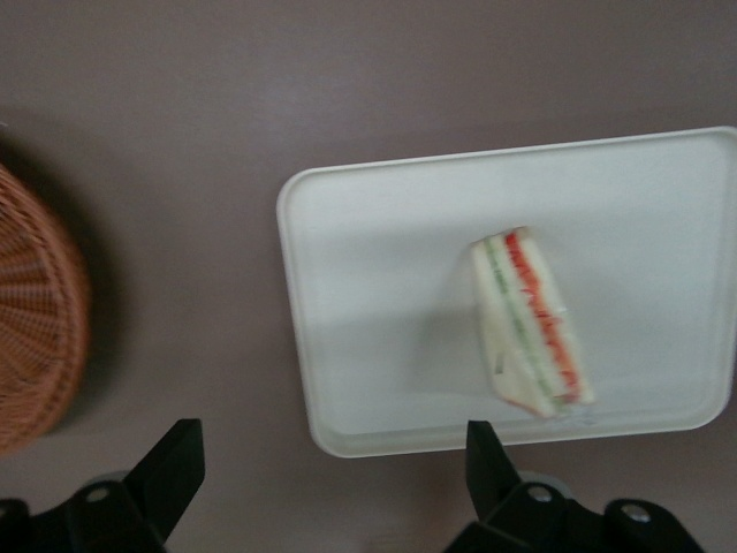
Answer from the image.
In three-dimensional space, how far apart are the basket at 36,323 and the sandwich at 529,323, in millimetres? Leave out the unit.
407
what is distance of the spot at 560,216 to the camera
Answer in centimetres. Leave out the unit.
37
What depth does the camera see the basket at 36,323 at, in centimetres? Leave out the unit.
38
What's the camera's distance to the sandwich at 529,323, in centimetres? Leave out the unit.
32
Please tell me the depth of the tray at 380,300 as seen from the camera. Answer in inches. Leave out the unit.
15
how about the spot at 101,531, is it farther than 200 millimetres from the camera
No
